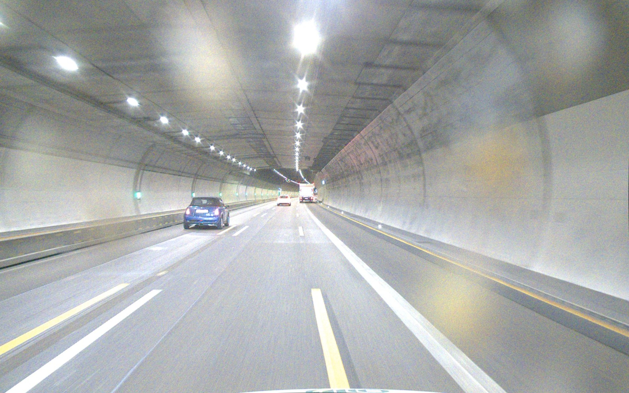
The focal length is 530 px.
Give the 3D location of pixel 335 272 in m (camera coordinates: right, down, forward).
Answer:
(0.31, 1.50, 10.45)

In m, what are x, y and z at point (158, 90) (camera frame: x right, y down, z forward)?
(-5.99, -3.66, 19.69)

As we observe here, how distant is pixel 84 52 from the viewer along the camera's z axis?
46.4 ft

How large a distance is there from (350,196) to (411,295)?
3925 cm

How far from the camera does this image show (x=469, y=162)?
1530 centimetres

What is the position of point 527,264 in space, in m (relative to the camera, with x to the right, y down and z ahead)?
(4.26, 1.39, 10.82)

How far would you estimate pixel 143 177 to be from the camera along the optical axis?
37.7 meters

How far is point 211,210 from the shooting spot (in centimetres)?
2224

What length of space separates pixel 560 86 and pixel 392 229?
1392 centimetres

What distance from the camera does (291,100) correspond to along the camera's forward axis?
862 inches

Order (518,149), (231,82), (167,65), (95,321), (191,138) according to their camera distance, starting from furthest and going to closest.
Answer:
(191,138), (231,82), (167,65), (518,149), (95,321)

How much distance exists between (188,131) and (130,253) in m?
17.7

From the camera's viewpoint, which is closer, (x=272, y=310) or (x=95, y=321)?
(x=95, y=321)

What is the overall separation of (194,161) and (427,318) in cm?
4720

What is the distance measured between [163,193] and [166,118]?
784 inches

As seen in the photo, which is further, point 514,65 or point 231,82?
point 231,82

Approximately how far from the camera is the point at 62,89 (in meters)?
17.3

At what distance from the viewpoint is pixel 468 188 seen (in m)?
15.4

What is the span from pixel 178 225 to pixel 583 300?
20.4 m

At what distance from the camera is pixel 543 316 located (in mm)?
6786

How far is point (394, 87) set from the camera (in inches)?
710

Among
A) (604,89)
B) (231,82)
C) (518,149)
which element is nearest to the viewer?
(604,89)
